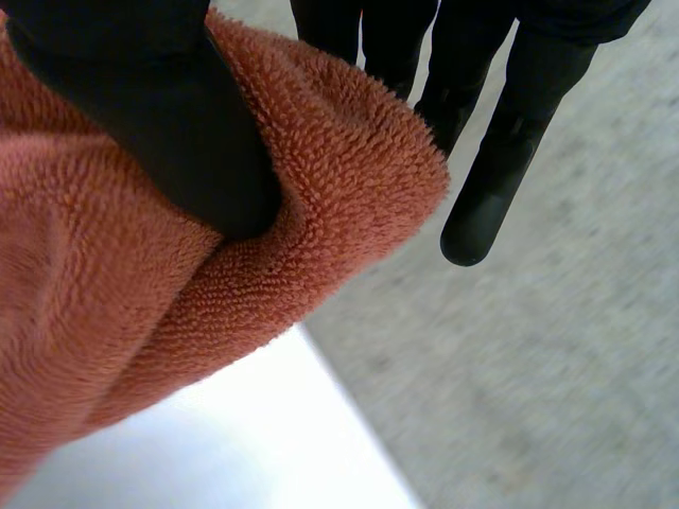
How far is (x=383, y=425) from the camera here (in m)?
0.604

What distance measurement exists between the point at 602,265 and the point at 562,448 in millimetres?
230

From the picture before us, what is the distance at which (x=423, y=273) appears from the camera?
0.596 m

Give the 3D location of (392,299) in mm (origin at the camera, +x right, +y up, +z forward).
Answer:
(82, -71, 614)

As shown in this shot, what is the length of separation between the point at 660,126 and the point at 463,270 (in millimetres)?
286

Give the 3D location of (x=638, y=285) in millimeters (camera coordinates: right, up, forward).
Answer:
(361, -42, 495)

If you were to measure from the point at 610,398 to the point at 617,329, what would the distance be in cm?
8.3

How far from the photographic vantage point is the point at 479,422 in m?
0.553

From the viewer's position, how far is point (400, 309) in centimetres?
60.8

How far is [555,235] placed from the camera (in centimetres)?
53.1

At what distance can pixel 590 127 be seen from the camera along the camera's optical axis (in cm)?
51.7

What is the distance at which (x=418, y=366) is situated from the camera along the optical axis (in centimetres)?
59.2

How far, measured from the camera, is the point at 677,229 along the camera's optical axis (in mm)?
482

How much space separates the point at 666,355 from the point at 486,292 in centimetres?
20.9

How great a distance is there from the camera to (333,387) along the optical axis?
2.016 ft

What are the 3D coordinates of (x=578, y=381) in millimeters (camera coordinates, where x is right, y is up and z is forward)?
(300, -161, 512)

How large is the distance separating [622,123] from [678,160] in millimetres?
74

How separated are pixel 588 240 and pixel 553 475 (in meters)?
0.295
